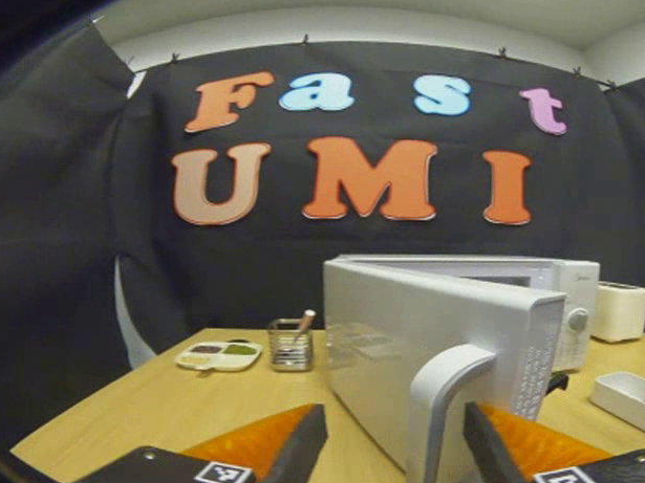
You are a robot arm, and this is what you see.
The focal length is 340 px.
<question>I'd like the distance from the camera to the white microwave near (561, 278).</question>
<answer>36.9 cm</answer>
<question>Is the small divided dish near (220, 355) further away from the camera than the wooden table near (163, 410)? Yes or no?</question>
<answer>Yes</answer>
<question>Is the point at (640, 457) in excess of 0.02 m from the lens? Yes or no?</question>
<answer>Yes</answer>
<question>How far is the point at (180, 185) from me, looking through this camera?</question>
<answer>105.2 cm</answer>
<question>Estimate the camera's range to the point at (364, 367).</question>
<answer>32.3 cm</answer>
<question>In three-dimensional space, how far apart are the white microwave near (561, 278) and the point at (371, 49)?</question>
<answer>114.7 cm</answer>
